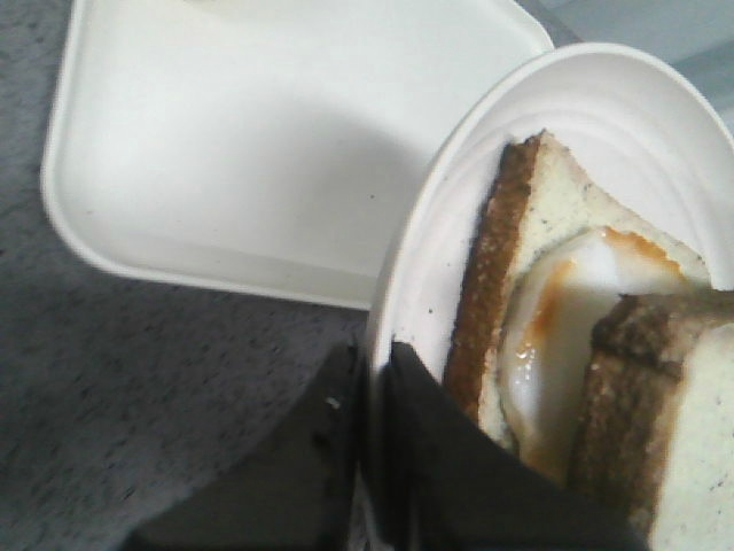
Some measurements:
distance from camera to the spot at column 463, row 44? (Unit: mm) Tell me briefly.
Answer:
Roughly 409 millimeters.
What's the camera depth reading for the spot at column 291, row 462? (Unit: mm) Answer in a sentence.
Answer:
It's roughly 76 millimeters from the lens.
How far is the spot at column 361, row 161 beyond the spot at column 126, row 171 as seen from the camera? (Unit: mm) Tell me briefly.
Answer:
About 94 millimeters.
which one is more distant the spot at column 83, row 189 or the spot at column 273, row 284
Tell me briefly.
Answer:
The spot at column 273, row 284.
